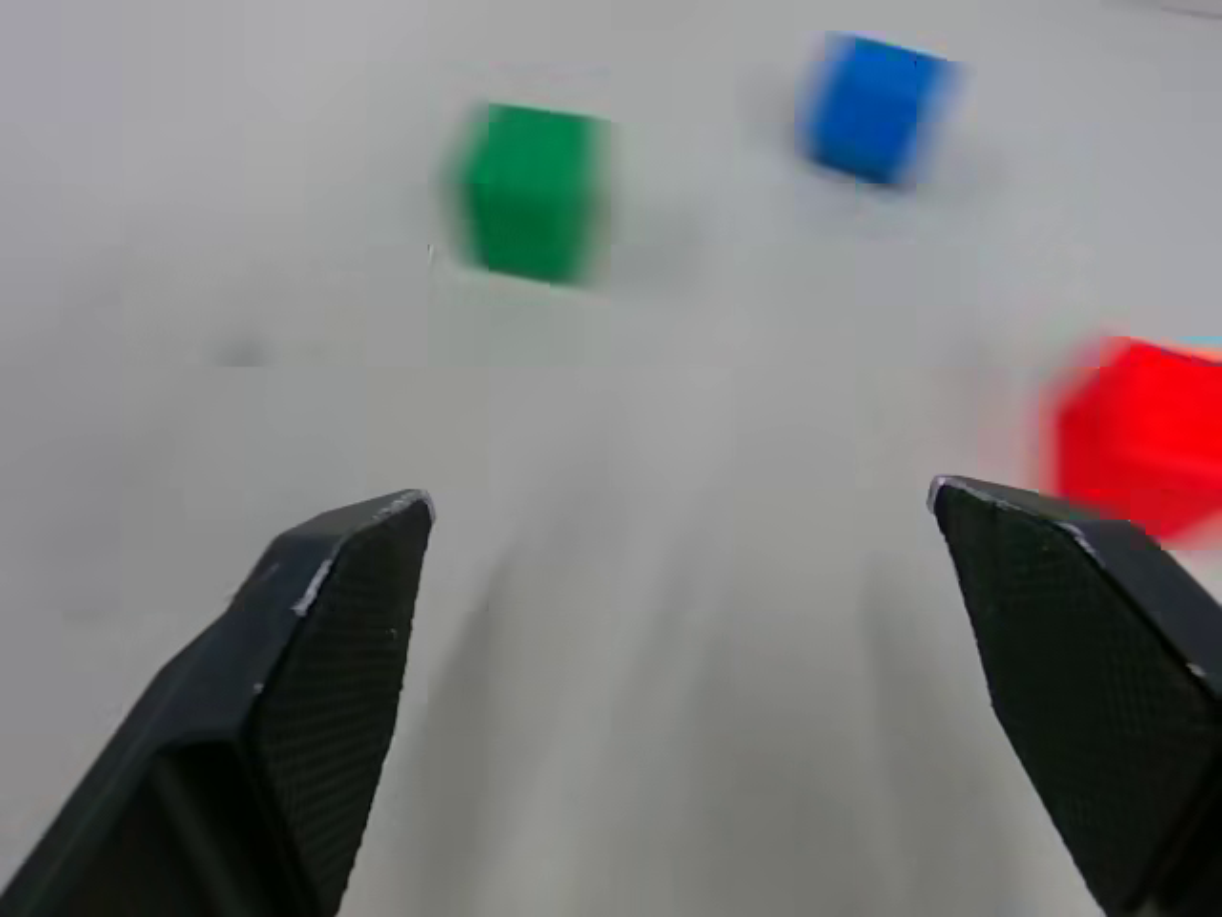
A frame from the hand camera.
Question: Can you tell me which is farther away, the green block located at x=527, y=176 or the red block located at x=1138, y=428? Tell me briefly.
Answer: The green block lies farther out.

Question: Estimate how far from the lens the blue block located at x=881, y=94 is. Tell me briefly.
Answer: 19 cm, roughly.

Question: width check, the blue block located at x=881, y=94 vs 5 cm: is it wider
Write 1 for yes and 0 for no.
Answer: 0

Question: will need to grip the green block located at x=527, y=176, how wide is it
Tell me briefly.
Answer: roughly 3 cm

